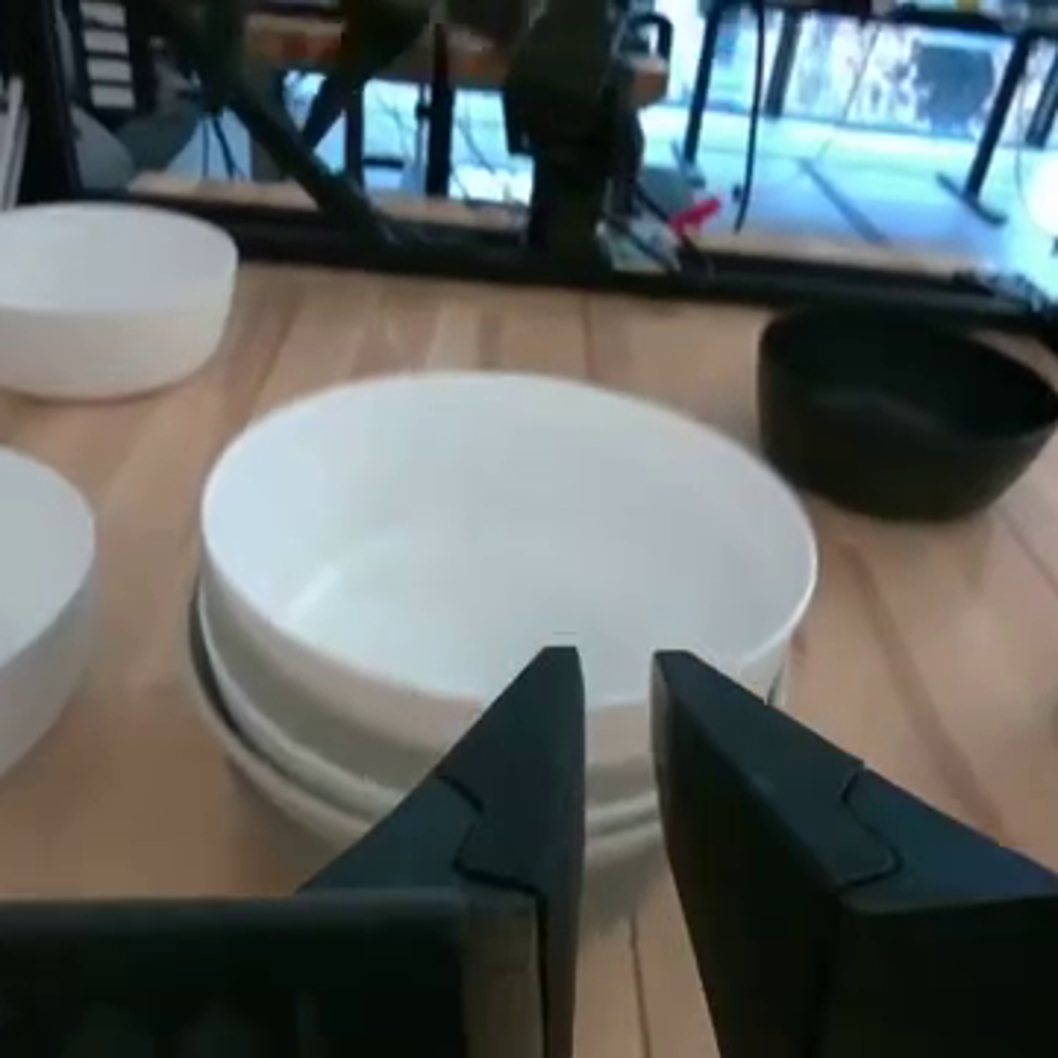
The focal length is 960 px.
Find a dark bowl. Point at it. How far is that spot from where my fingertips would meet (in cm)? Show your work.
Where the fingertips would meet: pixel (641, 685), depth ≈ 10.9 cm
Dark bowl: pixel (968, 415), depth ≈ 55.0 cm
Forward = object depth - fingertip depth = 55.0 - 10.9 = 44.1 cm
Right of the fingertips ≈ 23.2 cm
Down from the fingertips ≈ -8.0 cm
Total distance = √(forward² + right² + down²) = √(44.1² + 23.2² + (-8.0)²) = 50.5 cm
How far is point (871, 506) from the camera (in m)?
0.477
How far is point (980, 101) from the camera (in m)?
4.220
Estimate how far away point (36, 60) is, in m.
0.603
